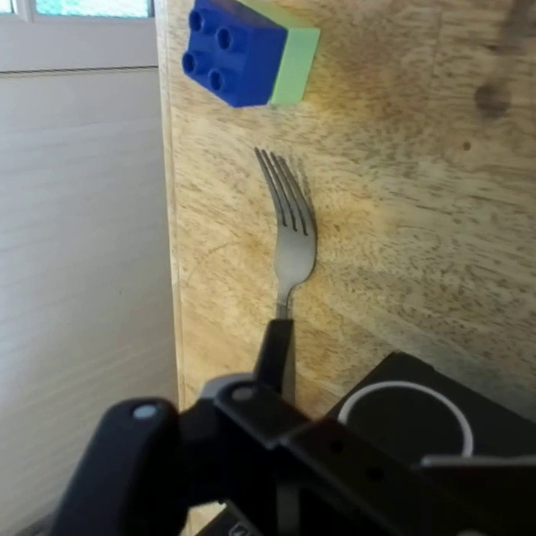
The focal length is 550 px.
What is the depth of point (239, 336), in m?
0.341
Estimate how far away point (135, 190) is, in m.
1.536
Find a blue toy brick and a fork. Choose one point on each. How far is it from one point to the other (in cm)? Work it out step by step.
Blue toy brick: pixel (238, 39), depth ≈ 20.2 cm
Fork: pixel (295, 251), depth ≈ 28.1 cm
Difference in the image plane ≈ 7.7 cm
Depth difference = 28.1 − 20.2 = 7.9 cm
Distance = √(difference in the image plane² + depth difference²) = √(7.7² + 7.9²) = 11.0 cm
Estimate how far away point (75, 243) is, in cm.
145.8
